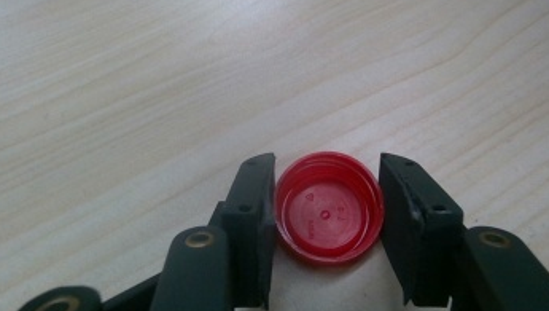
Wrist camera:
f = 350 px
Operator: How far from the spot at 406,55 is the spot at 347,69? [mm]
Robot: 27 mm
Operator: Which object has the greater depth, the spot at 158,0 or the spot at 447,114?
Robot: The spot at 158,0
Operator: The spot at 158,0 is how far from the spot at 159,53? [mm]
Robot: 32 mm
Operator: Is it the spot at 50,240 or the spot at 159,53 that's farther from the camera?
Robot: The spot at 159,53
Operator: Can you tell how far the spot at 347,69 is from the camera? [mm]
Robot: 138 mm
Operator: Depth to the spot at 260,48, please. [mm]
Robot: 144 mm
